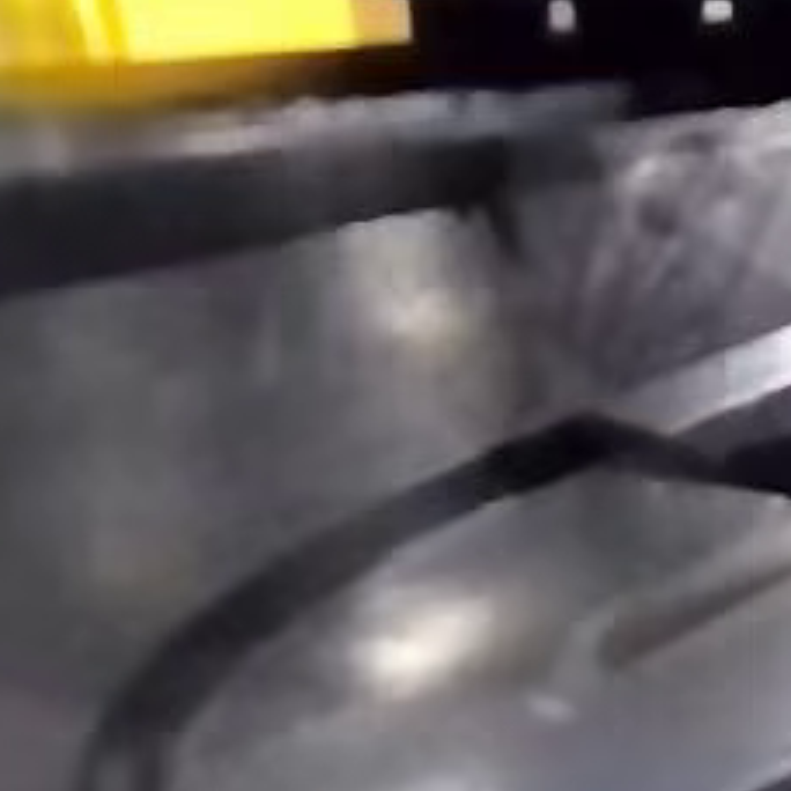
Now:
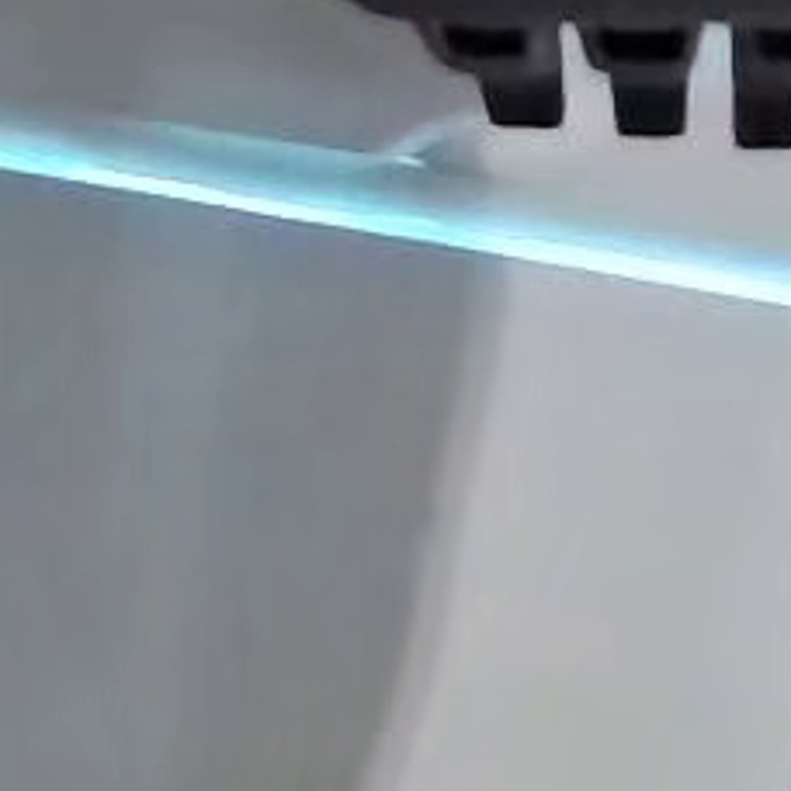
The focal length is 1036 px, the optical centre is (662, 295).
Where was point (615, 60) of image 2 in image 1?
on the gripper
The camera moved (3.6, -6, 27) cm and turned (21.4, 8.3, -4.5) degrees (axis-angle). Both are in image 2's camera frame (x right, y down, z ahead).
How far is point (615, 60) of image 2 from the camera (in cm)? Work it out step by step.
Match in image 1: it moves with the camera, so can't triangulate
Estimated depth: about 11.1 cm
